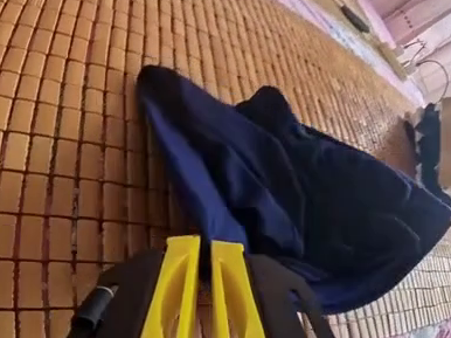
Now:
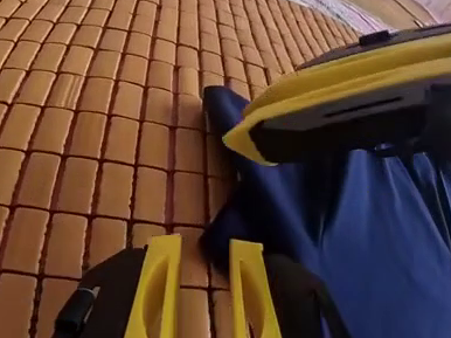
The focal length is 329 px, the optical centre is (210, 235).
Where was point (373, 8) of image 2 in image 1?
out of view
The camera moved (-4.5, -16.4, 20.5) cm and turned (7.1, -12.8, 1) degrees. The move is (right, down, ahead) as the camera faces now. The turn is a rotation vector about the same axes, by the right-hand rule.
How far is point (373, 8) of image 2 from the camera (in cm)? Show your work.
Same point in image 1: out of view, so can't triangulate
Depth ≈ 78.8 cm
